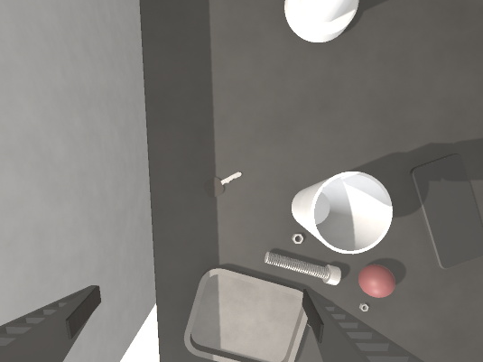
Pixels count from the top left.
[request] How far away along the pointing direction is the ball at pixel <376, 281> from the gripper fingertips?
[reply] 7.8 in
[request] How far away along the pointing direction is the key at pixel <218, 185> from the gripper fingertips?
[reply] 10.0 in
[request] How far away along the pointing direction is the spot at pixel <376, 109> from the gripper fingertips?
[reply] 11.1 in
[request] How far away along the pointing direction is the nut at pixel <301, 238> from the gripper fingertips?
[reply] 9.4 in
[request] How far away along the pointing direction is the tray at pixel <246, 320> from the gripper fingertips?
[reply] 8.5 in
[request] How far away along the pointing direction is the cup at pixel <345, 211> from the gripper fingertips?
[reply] 8.4 in
